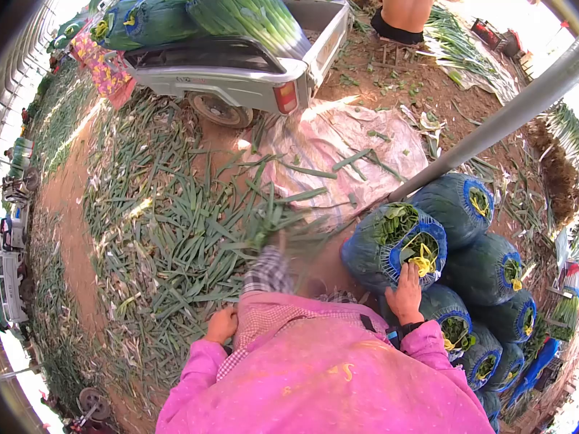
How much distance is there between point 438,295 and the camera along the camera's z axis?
1.866ft

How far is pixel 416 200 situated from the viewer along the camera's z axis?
761 mm

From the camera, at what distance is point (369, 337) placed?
0.316 meters

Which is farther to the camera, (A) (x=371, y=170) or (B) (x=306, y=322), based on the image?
(A) (x=371, y=170)

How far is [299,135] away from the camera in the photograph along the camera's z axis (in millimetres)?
1284

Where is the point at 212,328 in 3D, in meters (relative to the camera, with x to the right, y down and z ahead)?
(-0.201, 0.282, 0.495)

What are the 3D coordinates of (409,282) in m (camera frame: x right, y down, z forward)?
(0.297, 0.162, 0.477)

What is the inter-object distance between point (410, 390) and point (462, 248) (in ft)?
2.366

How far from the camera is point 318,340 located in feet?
1.040

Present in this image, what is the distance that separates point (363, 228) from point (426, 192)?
313mm

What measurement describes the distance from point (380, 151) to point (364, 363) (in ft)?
4.215

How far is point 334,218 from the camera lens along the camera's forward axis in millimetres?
1209

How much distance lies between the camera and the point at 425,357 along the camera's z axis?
31.0 centimetres

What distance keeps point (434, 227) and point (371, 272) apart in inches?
9.05

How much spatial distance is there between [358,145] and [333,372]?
129.0 cm

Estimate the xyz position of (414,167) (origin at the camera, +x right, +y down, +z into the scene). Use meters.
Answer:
(0.786, -0.319, 1.224)

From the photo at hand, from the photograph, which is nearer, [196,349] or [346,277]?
[196,349]

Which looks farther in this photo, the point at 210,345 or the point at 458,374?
the point at 210,345

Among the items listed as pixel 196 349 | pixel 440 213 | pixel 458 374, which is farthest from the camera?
pixel 440 213

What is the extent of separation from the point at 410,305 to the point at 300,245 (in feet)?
2.725

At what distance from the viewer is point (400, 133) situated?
48.87 inches

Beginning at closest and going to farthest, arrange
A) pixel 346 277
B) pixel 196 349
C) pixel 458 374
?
1. pixel 458 374
2. pixel 196 349
3. pixel 346 277

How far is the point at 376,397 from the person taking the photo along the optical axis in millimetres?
163
